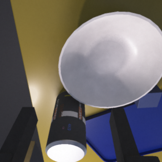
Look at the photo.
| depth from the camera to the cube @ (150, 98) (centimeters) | 25.0 |
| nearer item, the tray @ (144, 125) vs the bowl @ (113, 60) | bowl |
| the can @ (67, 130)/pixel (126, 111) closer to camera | can @ (67, 130) |
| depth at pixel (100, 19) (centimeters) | 17.1 |
